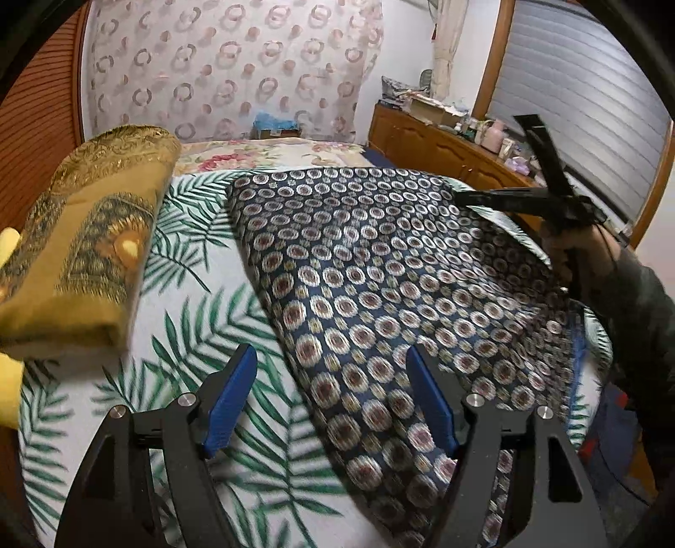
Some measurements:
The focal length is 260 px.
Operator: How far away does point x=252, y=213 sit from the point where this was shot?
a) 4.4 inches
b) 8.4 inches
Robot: b
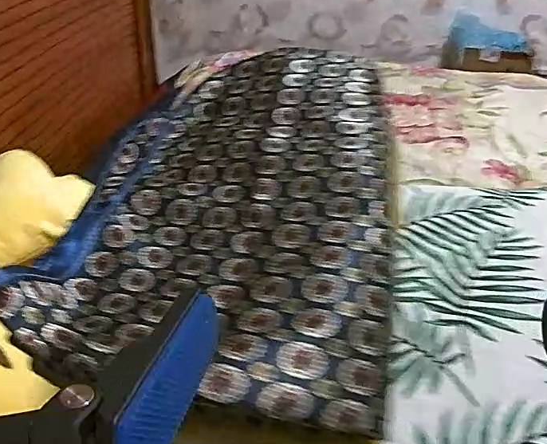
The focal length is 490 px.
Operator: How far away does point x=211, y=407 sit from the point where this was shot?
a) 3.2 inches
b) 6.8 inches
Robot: b
